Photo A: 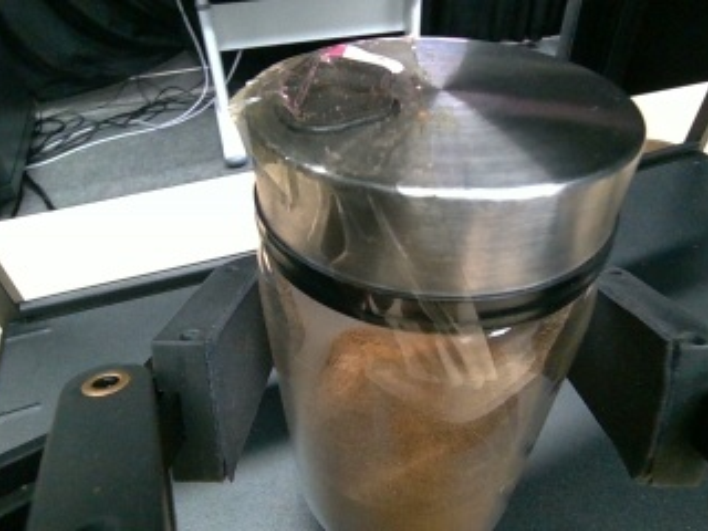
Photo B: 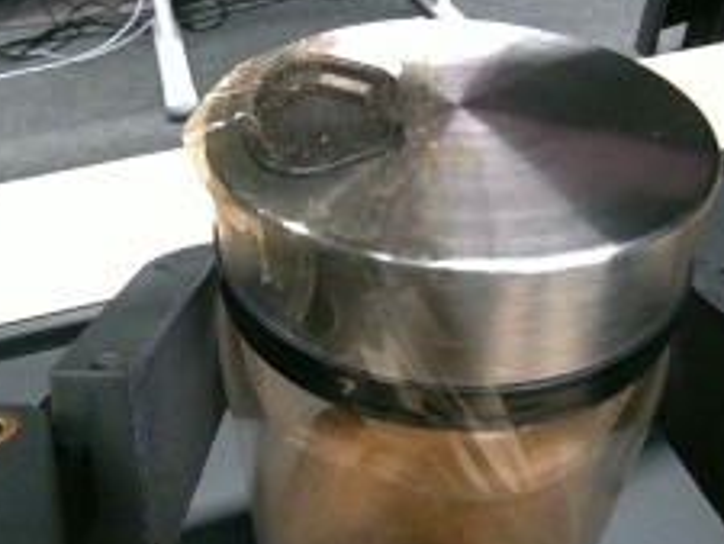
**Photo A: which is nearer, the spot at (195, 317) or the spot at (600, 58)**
Going with the spot at (195, 317).

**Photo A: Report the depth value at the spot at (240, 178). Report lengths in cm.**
It's 33.4 centimeters away.

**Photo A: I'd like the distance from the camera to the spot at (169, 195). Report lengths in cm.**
Depth: 31.7 centimeters.

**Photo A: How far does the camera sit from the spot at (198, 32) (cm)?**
Roughly 168.1 centimeters.

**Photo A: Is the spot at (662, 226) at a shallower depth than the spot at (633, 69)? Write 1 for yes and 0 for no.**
1

